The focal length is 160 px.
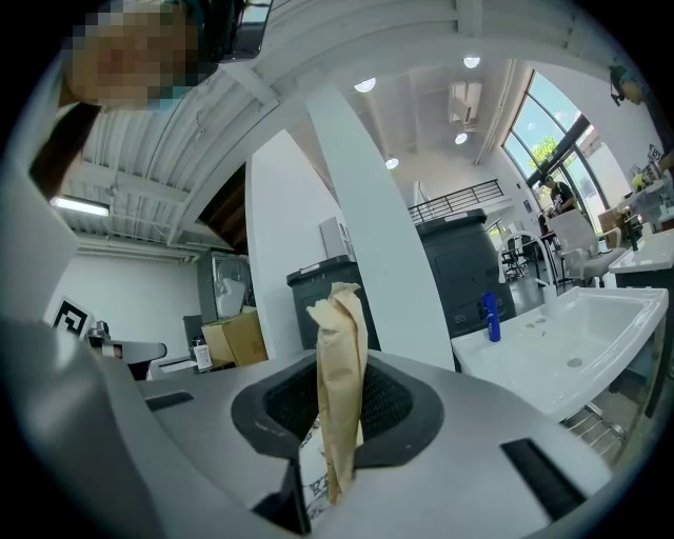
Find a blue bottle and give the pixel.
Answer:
(492, 316)

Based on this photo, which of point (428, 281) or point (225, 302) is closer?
point (428, 281)

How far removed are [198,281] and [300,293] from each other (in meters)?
1.71

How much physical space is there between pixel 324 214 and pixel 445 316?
2.35 m

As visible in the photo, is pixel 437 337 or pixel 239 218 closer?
pixel 437 337

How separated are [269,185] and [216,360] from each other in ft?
5.26

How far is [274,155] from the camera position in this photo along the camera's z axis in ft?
5.39

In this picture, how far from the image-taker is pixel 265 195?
4.384 ft

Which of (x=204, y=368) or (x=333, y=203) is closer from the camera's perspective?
(x=204, y=368)

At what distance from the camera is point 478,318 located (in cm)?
59.5

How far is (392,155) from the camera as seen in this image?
5141mm

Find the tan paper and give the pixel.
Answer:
(339, 327)

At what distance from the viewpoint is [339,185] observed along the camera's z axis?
56.3 centimetres

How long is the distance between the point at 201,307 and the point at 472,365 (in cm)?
246.3

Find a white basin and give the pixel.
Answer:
(570, 337)

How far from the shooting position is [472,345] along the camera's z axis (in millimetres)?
454

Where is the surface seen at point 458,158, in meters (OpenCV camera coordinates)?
(4.403, -4.222, 4.370)

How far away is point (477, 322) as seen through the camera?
0.59 meters

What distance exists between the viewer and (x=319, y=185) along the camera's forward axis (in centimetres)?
279.0

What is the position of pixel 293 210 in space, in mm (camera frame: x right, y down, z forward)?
(-532, -699, 1701)
